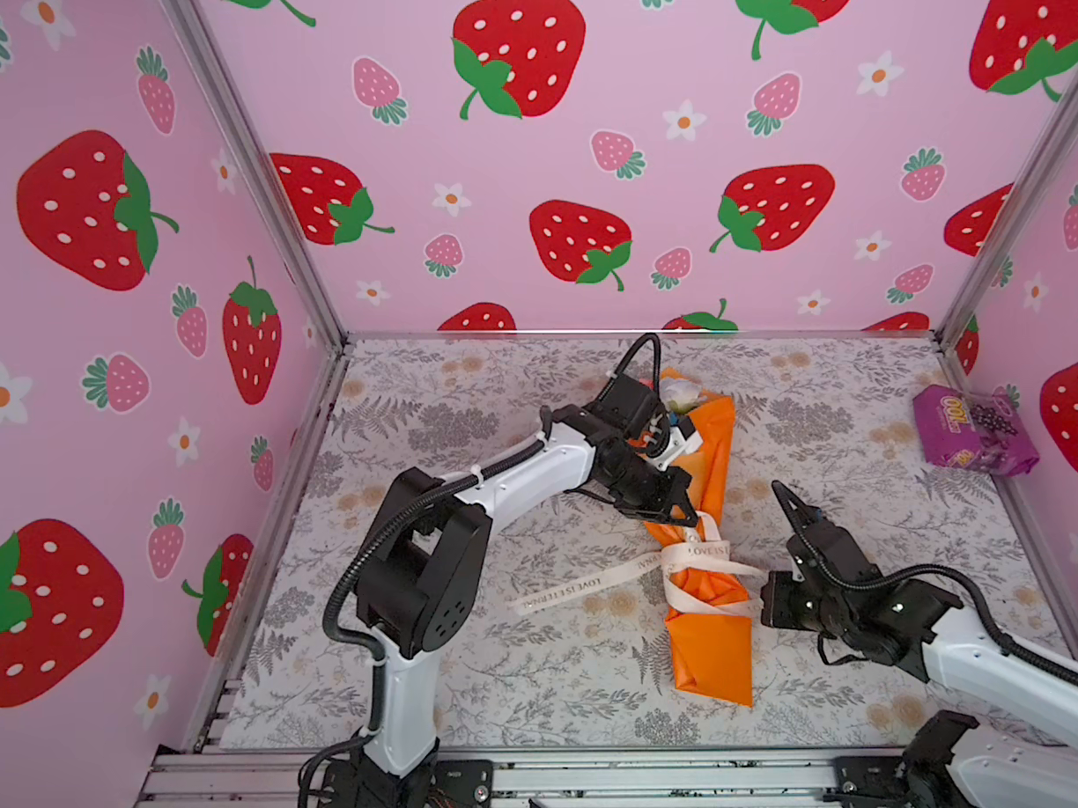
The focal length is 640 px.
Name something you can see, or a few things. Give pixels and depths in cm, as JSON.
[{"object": "purple snack bag", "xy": [972, 431], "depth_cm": 102.1}]
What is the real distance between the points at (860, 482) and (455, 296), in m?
0.781
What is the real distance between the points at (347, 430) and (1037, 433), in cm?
113.0
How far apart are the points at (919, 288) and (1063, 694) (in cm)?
86.8
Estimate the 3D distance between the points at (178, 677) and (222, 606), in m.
0.123
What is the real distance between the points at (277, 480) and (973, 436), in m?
1.139
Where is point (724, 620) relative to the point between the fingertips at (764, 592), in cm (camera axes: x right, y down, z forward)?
-6.0, 2.7, -3.1
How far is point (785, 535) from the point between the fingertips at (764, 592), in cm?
13.6
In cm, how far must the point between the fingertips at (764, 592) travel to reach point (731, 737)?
18.1
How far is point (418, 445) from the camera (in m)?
1.084
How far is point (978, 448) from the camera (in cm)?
101.7
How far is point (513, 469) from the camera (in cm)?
58.9
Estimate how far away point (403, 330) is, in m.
1.277
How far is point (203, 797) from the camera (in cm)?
76.6
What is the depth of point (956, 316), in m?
1.237
